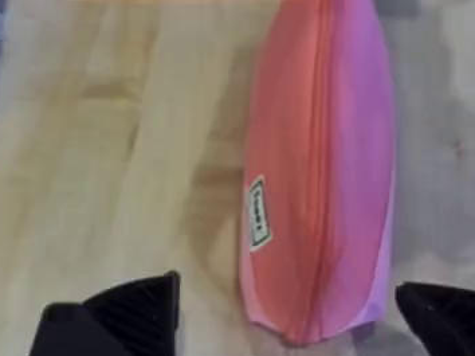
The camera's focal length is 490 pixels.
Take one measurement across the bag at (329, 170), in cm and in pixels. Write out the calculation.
True span: about 7.9 cm
Edge pixels: (245, 167), (392, 173)
Span in the image = sqrt((392 - 245)^2 + (173 - 167)^2) = 147 px
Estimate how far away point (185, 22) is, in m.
0.360
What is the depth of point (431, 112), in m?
0.317
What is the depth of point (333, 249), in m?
0.211
